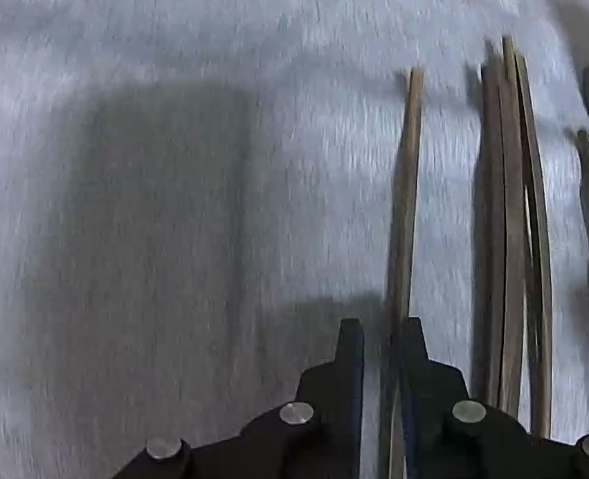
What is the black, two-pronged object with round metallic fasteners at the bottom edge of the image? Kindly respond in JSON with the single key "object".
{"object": "gripper"}

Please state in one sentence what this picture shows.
The picture shows a dark robotic gripper positioned over thin sticks lying on a grey cloth surface.

Which is farther out, the surface at (126,430) or the surface at (145,136)?
the surface at (145,136)

I wonder if the surface at (200,430) is further away from the camera than the point at pixel (408,190). Answer yes or no.
no

What is the true 3D distance from the surface at (126,430) to the point at pixel (408,190)?
~129 mm

What's the distance from my viewpoint to the surface at (117,179)?
~135 mm

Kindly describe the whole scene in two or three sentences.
A greyish fabric surface fills most of the view, with shadows falling across its left side. One thin brown stick lies between the two black fingers at the bottom, and a cluster of similar sticks lies to its right. Parts of other dark items are visible at the right edge.

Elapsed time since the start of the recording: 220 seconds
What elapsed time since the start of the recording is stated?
The stated elapsed time is 220 seconds.

